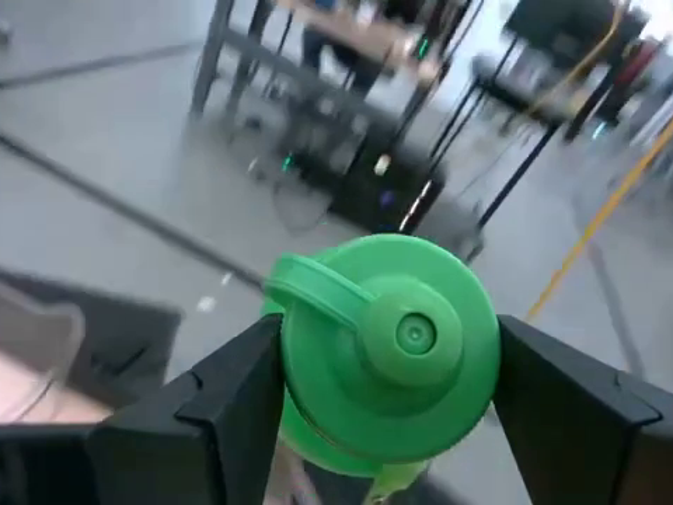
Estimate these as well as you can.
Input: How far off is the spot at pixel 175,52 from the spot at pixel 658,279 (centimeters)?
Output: approx 410.5 centimeters
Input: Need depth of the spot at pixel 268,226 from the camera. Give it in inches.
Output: That's 84.6 inches.
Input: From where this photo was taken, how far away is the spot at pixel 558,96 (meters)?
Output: The camera is 2.263 meters from the spot at pixel 558,96.
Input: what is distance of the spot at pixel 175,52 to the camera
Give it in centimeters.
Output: Approximately 313.5 centimeters.
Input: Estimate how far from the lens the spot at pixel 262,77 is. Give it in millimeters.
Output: The spot at pixel 262,77 sits about 2834 millimeters away.
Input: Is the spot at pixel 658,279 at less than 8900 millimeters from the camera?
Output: Yes
